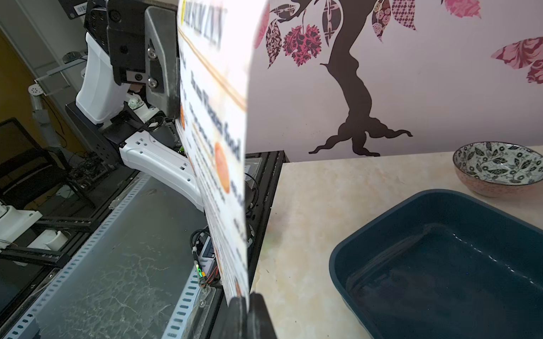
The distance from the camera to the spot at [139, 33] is 17.4 centimeters.
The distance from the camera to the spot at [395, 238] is 41.3 centimeters.
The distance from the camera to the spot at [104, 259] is 54.3 centimeters.
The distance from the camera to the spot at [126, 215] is 65.6 centimeters.
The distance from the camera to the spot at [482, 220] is 37.2 centimeters.
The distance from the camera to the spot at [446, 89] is 56.1 centimeters.
